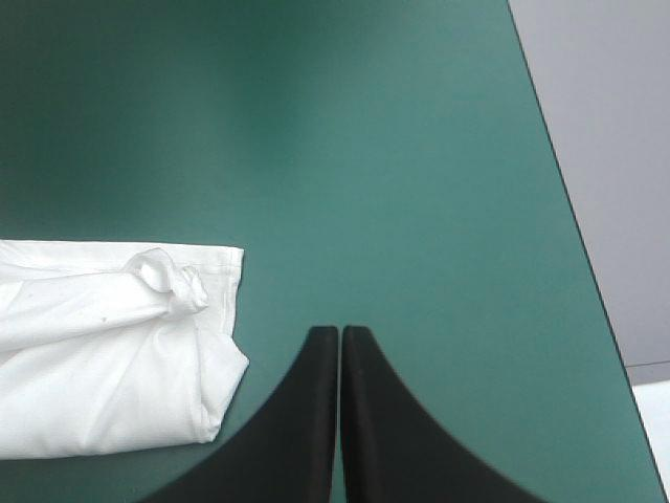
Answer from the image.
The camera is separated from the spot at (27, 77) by 18.1 in.
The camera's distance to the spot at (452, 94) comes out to 18.9 in.
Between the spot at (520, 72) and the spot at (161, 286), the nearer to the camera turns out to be the spot at (161, 286).
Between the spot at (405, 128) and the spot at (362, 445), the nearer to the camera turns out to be the spot at (362, 445).
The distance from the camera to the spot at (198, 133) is 17.6 in.
